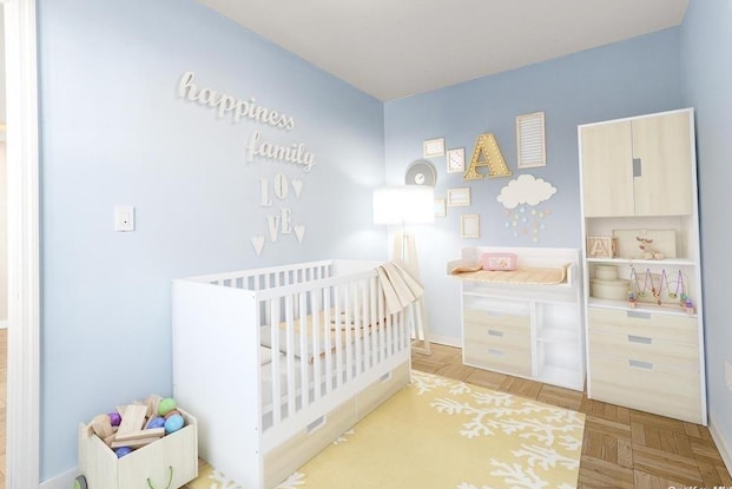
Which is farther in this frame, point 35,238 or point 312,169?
point 312,169

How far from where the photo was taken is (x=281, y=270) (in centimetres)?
253

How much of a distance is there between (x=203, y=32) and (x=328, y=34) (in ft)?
2.59

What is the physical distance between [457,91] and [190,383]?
3052 mm

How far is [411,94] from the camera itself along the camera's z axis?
11.8 feet

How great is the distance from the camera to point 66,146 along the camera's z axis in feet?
5.26

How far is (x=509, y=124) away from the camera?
10.0 feet

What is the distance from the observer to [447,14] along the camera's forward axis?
227cm

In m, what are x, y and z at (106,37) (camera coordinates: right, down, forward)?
(-1.21, -0.97, 1.74)

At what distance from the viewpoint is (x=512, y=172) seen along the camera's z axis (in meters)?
3.04

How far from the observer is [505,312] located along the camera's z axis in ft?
9.06

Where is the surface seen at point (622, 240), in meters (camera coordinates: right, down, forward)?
(1.76, -0.02, 2.52)

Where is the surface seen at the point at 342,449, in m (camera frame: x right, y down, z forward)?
(-0.12, 1.03, 1.86)

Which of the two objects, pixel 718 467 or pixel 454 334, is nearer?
pixel 718 467

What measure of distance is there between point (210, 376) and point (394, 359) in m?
1.18

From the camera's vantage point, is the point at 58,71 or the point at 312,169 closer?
the point at 58,71

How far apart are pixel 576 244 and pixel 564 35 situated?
57.8 inches

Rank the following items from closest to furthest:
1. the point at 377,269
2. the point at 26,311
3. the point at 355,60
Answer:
1. the point at 26,311
2. the point at 377,269
3. the point at 355,60

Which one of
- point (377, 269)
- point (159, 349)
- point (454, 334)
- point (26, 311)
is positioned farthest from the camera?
point (454, 334)

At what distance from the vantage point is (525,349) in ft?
8.74

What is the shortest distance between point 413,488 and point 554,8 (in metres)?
2.69

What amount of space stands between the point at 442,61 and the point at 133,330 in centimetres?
276

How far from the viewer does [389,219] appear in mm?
3231
